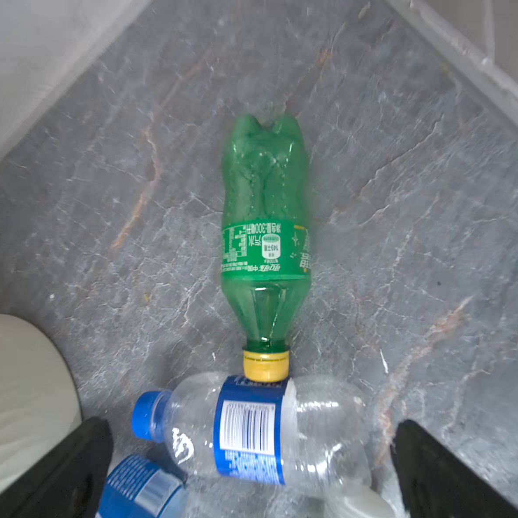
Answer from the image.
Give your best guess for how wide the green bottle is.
about 56 mm
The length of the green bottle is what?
about 151 mm
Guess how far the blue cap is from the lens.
about 207 mm
